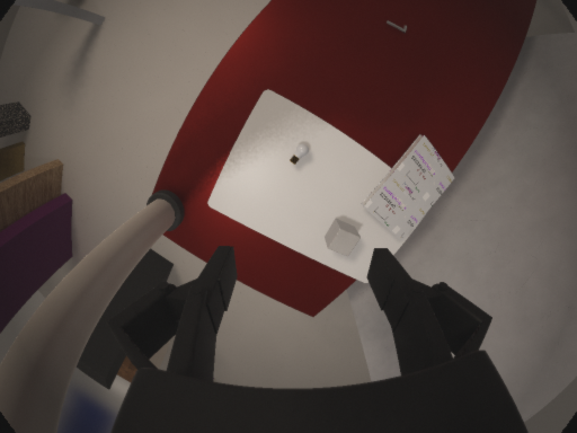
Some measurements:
Prompt: How far away does the block near (342,237) sit from the point where this was shot, in inches? Roughly is fine.
Response: Roughly 15 inches

Prompt: Which is the more distant of point (269,364) and the bulb near (300,152)?
Response: Point (269,364)

Prompt: Camera distance of point (414,140), in inches? Roughly is fine.
Response: Roughly 14 inches

